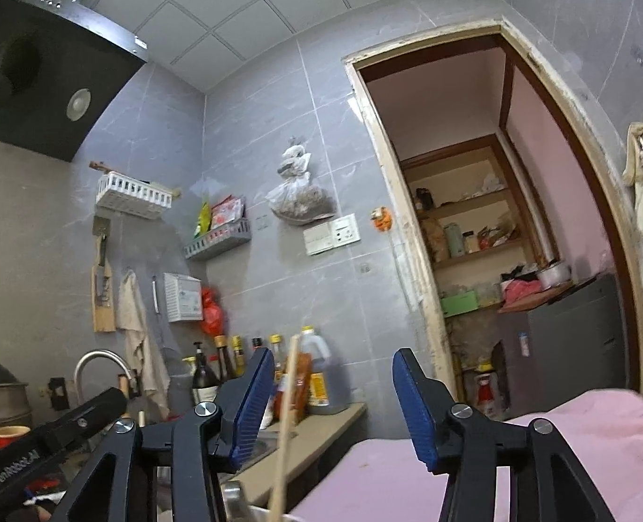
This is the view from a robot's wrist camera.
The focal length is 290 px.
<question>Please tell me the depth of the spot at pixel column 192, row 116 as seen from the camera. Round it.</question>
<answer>121 cm</answer>
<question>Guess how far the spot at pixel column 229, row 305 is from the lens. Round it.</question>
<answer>102 cm</answer>
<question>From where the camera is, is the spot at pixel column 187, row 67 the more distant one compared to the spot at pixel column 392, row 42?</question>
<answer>Yes</answer>
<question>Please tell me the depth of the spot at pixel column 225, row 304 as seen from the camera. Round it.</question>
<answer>103 cm</answer>
